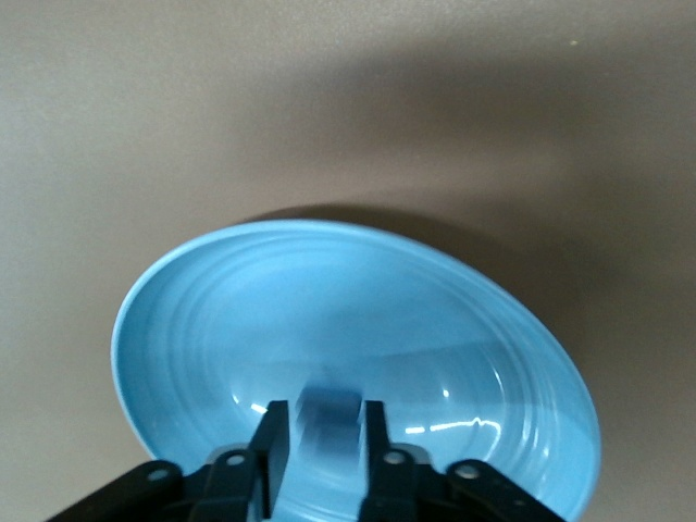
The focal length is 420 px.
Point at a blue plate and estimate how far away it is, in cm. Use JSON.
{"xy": [257, 314], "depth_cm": 16.7}
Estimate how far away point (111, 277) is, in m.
0.188
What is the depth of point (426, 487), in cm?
11.1
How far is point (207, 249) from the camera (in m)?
0.149
